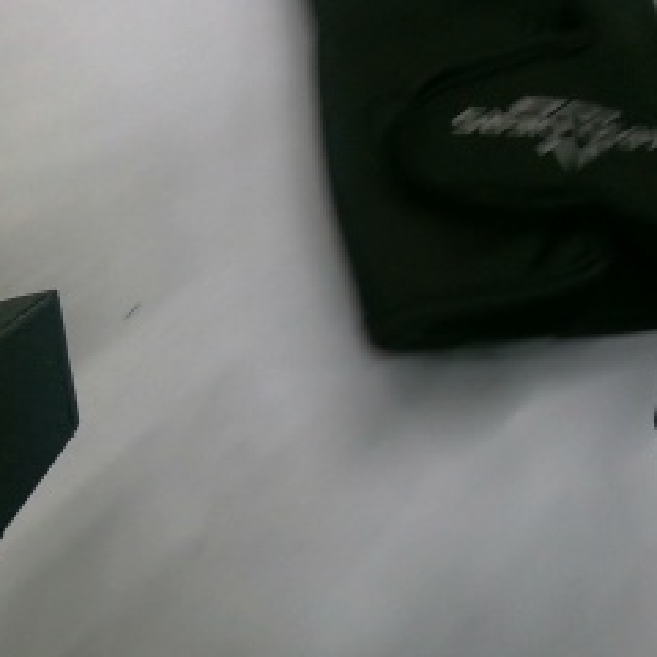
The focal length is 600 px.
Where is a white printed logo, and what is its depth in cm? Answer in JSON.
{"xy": [581, 130], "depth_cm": 14.0}
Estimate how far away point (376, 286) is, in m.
0.136
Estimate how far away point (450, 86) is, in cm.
14.9
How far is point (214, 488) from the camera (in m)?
0.123
